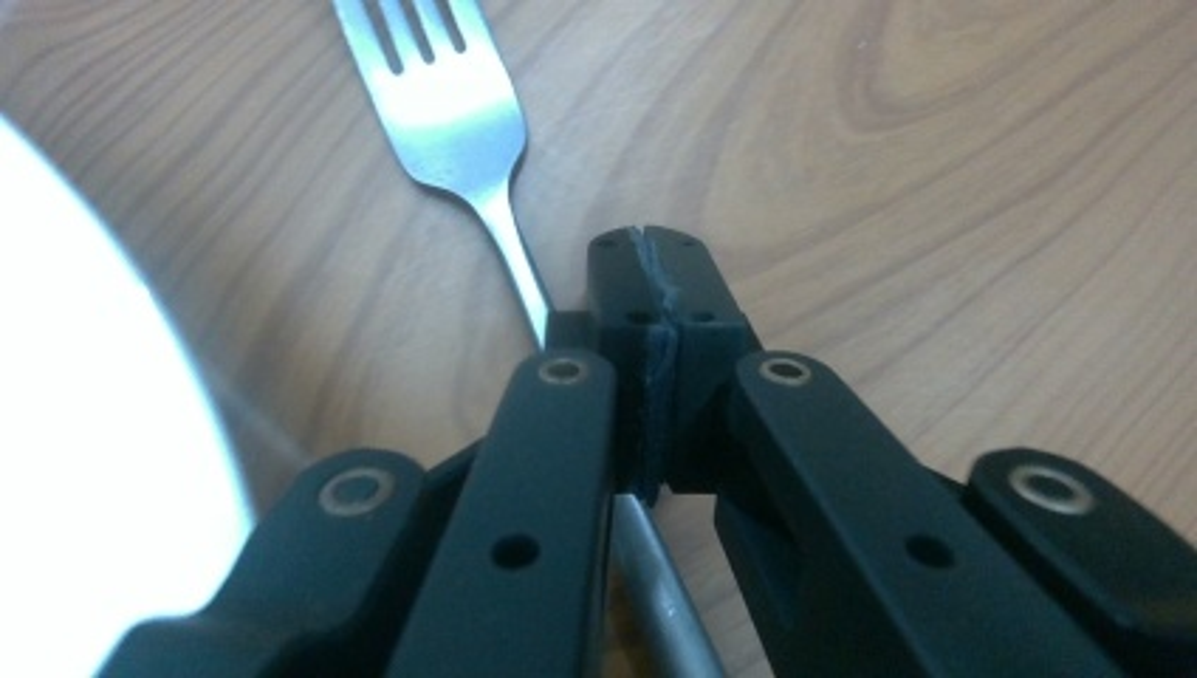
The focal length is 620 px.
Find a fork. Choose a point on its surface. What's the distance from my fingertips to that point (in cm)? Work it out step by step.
Where the fingertips would meet: at (625, 312), depth ≈ 10.8 cm
Fork: at (422, 43), depth ≈ 10.8 cm
Ahead = object depth - fingertip depth = 10.8 - 10.8 = 0.0 cm
Right of the fingertips ≈ -3.6 cm
Down from the fingertips ≈ -4.8 cm
Distance = sqrt(ahead^2 + right^2 + down^2) = sqrt(0.0^2 + (-3.6)^2 + (-4.8)^2) = 6.0 cm
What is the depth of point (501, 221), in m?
0.107
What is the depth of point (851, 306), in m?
0.117
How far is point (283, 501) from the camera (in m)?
0.062
